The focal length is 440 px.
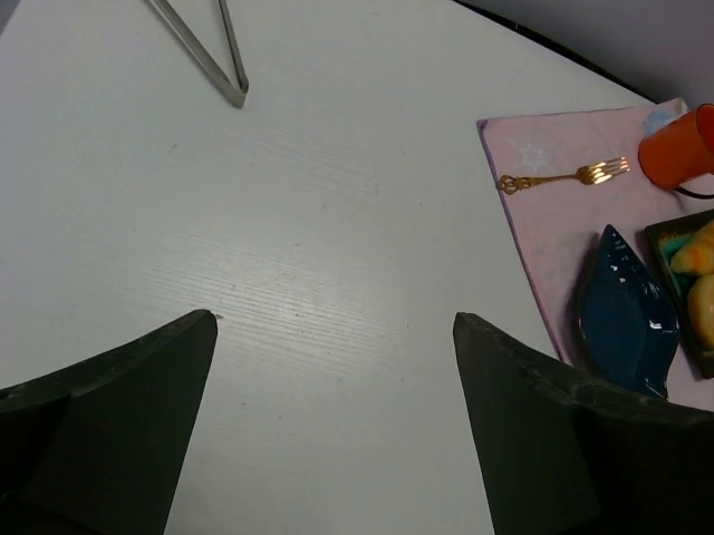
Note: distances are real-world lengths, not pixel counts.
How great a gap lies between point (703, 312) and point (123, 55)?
719 millimetres

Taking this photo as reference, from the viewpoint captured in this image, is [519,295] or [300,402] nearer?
[300,402]

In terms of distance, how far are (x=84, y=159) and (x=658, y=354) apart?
0.650 meters

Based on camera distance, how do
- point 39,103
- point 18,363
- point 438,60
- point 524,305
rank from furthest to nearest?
1. point 438,60
2. point 524,305
3. point 39,103
4. point 18,363

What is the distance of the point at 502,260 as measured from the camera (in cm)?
50.9

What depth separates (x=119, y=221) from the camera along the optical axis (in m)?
0.383

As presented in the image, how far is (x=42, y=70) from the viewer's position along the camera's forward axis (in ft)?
1.287

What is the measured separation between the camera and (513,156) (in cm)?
55.2

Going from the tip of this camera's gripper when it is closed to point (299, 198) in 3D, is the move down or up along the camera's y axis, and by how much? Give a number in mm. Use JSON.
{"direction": "up", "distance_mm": 90}

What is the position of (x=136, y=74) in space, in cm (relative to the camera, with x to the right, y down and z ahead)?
(-20.5, -19.1, 42.0)

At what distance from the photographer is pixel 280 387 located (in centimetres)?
39.3

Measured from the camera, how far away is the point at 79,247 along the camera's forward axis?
368mm

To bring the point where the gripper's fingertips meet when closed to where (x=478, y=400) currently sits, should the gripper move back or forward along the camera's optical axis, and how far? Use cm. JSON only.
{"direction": "back", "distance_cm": 2.6}

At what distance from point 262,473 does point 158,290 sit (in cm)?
18.1

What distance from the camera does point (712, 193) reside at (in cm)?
65.9

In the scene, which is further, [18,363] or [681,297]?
[681,297]

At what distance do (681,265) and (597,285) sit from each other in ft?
0.540

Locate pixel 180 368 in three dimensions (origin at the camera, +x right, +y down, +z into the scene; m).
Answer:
(-0.047, 0.027, 0.122)

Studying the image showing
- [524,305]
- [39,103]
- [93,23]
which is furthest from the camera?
[524,305]

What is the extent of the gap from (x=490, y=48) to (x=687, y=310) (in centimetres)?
43.0

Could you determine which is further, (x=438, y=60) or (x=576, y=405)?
(x=438, y=60)

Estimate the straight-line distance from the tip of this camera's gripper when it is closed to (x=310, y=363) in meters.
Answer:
0.269

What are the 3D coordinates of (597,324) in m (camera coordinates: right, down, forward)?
(0.282, 0.060, 0.492)

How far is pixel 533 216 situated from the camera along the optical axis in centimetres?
53.8

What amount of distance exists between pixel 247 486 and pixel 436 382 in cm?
20.3

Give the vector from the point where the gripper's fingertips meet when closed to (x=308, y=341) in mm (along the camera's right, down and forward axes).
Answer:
(-32, 49, 262)

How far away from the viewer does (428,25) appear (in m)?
0.562
